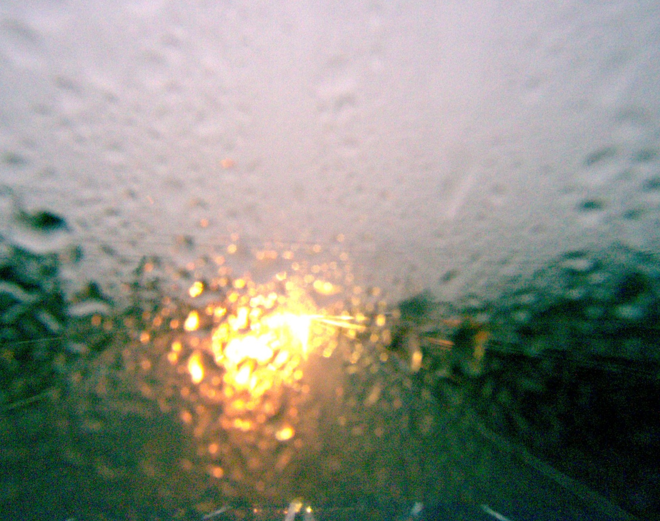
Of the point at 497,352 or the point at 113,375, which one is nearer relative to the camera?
the point at 497,352

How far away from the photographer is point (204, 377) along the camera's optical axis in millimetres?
9290

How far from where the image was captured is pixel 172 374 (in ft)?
32.2

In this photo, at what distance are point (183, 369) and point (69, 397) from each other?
12.1 feet

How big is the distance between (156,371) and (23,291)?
1093 cm

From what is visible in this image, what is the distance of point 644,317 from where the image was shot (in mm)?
24271

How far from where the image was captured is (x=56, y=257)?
58.6 ft

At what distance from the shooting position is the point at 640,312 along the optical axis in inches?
967

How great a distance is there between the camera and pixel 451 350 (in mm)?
8931

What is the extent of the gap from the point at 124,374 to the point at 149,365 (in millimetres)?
1812

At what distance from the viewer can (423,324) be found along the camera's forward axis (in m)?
11.8

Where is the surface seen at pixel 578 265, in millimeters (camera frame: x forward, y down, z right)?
(31850, 708, 19361)

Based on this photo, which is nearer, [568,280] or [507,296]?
[568,280]

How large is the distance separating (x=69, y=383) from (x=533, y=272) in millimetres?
34621

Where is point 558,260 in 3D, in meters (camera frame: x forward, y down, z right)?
(32.87, 0.30, 18.44)

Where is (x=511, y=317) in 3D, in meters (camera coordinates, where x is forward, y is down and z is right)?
(32.00, 4.98, 14.77)

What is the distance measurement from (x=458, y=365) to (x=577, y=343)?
167 inches

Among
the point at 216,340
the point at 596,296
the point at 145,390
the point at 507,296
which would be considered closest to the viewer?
the point at 145,390

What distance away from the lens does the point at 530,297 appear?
3451cm

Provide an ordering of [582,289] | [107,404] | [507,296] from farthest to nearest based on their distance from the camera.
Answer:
[507,296]
[582,289]
[107,404]

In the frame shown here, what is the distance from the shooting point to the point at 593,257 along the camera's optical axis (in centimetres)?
3103

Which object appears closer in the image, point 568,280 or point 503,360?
point 503,360

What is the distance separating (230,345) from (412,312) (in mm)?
15916
